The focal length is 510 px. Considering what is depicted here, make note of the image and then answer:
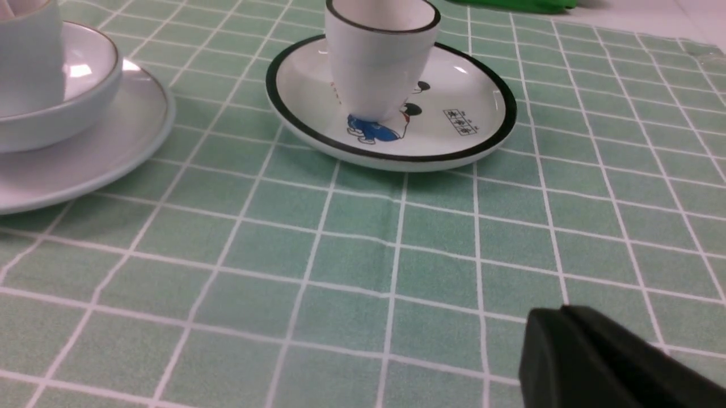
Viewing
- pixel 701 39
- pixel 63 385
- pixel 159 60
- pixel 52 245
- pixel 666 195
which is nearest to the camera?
pixel 63 385

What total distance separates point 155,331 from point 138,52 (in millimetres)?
286

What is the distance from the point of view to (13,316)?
9.62 inches

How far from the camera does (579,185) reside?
0.372m

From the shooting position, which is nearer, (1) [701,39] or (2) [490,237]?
(2) [490,237]

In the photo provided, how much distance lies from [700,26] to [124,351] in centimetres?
72.1

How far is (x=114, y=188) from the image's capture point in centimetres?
31.5

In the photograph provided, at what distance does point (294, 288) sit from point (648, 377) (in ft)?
0.691

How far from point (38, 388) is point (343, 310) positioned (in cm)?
13.9

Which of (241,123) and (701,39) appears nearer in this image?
(241,123)

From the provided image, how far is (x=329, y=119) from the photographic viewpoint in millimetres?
386

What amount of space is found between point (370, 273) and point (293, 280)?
0.141ft

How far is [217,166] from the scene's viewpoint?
34.2 cm

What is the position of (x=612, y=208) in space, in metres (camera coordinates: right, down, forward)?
(0.166, -0.004, 0.358)

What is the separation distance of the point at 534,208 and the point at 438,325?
0.125 metres

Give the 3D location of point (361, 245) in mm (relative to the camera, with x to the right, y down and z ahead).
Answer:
(-7, 19, 305)

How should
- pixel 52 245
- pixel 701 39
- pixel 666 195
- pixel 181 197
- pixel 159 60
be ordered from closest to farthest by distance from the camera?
pixel 52 245 → pixel 181 197 → pixel 666 195 → pixel 159 60 → pixel 701 39

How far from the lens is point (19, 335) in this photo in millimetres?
238

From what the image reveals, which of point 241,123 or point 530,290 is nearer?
point 530,290

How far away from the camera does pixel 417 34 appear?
12.91 inches

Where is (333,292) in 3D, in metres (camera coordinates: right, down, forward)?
(-0.021, 0.042, 0.276)

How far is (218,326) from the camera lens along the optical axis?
0.831 ft

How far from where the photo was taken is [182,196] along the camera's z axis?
317 mm
